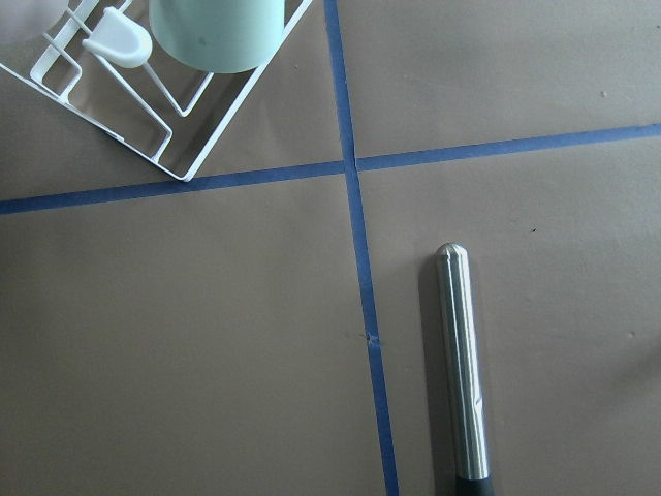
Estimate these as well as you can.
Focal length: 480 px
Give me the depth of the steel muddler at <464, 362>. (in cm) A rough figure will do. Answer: 35 cm
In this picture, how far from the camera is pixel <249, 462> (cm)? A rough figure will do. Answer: 36 cm
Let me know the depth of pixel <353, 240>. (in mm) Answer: 361 mm
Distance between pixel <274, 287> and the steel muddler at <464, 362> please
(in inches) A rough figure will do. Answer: 6 in
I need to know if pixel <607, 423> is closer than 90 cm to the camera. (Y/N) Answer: Y
